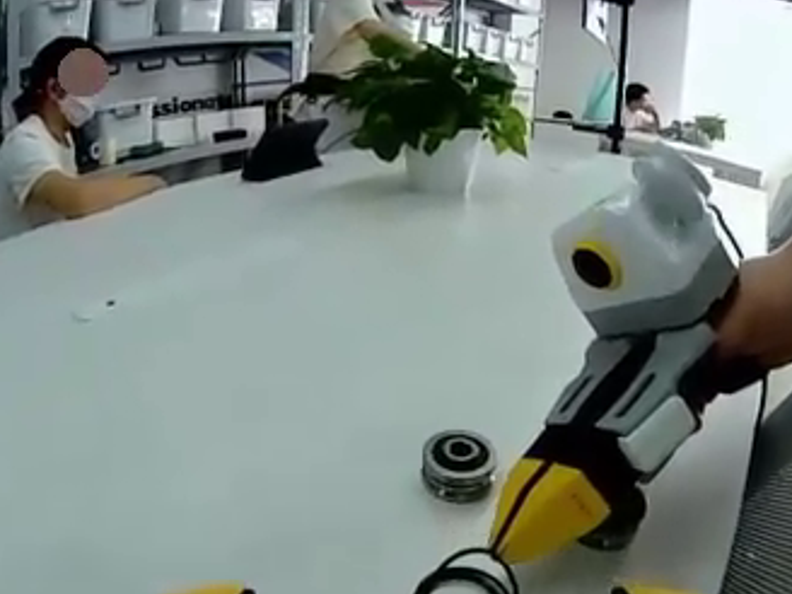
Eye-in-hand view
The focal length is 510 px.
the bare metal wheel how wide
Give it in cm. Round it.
4
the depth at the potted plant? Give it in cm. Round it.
79
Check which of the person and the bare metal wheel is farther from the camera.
person
